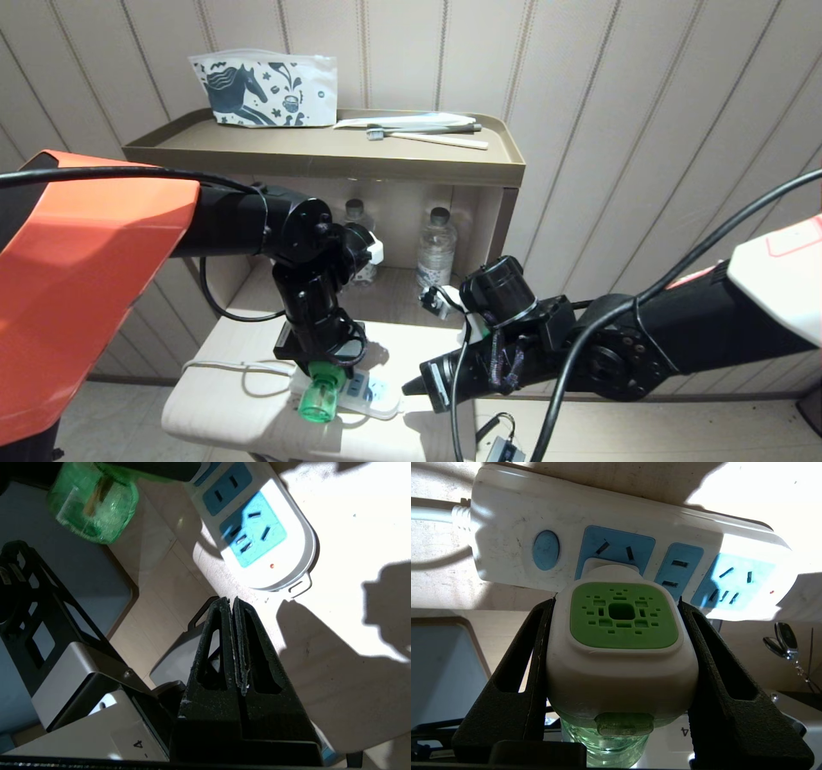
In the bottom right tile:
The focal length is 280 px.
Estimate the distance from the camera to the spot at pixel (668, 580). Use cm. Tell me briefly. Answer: Looks like 15.0 centimeters.
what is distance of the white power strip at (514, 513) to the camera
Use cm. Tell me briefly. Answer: About 12.2 centimeters from the camera.
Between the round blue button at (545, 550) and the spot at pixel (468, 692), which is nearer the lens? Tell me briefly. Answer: the round blue button at (545, 550)
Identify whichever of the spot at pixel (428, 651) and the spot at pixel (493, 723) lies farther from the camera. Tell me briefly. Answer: The spot at pixel (428, 651).
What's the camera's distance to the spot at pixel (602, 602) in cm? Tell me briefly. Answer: Estimated at 9.2 centimeters.
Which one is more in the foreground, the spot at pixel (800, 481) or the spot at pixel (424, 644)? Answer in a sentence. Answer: I'd say the spot at pixel (800, 481).
